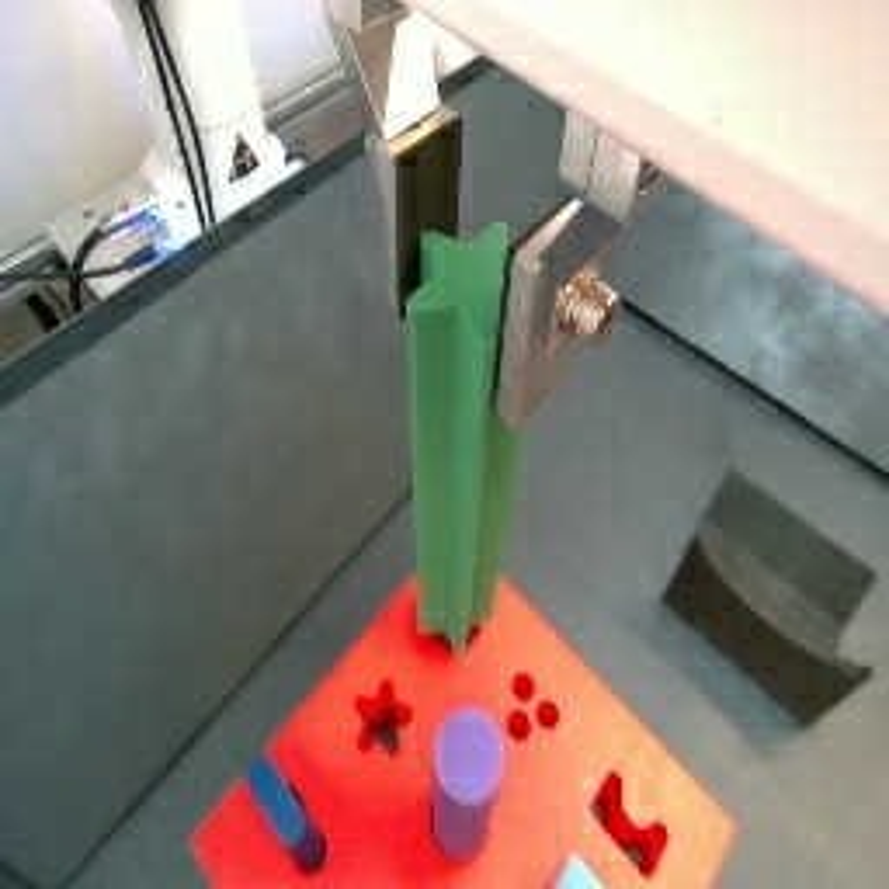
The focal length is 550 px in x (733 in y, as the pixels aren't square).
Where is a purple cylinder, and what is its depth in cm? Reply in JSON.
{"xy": [467, 741], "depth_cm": 24.9}
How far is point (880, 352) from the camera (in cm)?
50.5
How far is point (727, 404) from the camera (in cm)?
55.4
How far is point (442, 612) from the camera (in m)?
0.247
